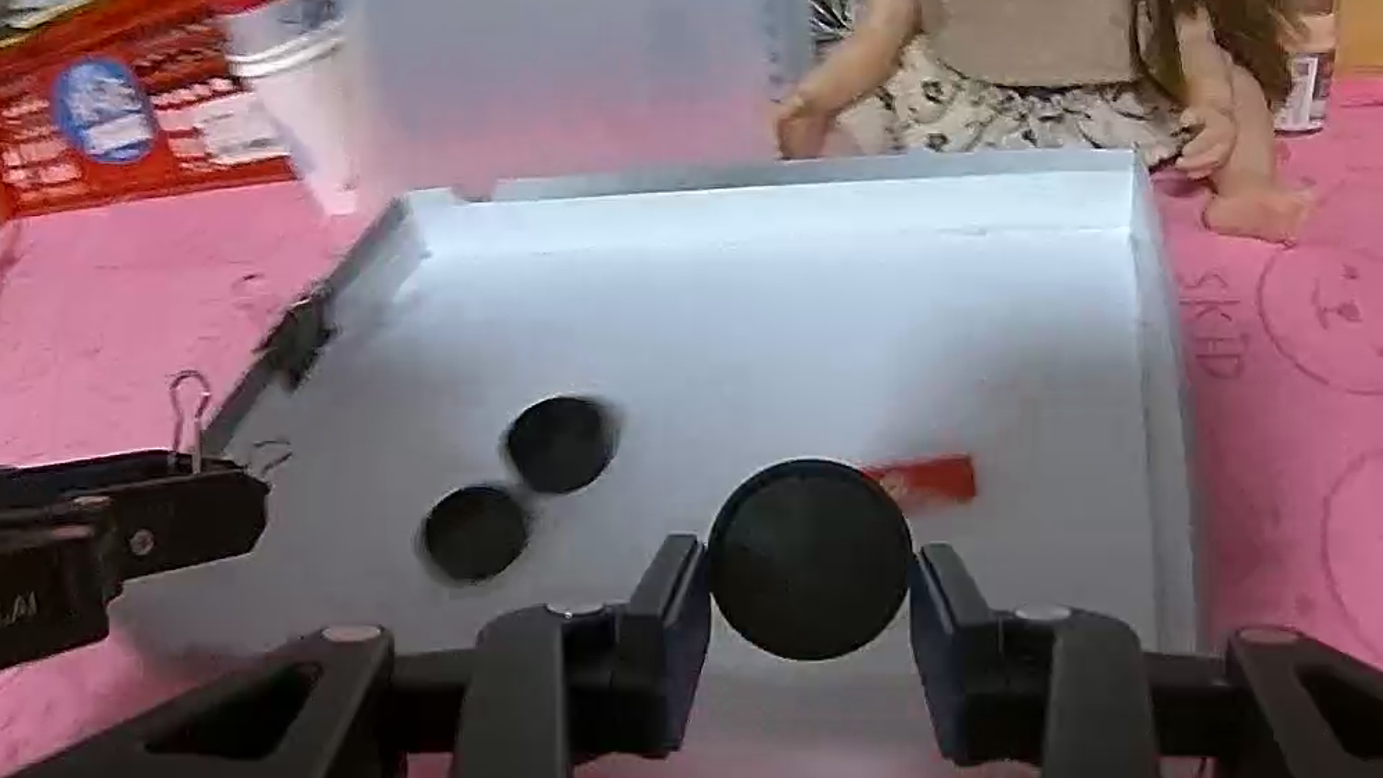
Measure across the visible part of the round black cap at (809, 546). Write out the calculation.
Actual size ~ 2.9 cm
Endpoints: (809, 459), (809, 662)
Size in pixels = 662 - 459 = 203 px
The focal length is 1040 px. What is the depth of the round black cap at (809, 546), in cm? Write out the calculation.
Distance from the camera = focal length * actual size / size in pixels = 1040 * 2.9 / 203 = 14.9 cm
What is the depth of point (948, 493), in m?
0.278
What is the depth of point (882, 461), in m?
0.295
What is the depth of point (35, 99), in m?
0.560
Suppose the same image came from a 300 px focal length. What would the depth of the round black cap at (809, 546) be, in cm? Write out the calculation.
Distance from the camera = focal length * actual size / size in pixels = 300 * 2.9 / 203 = 4.3 cm
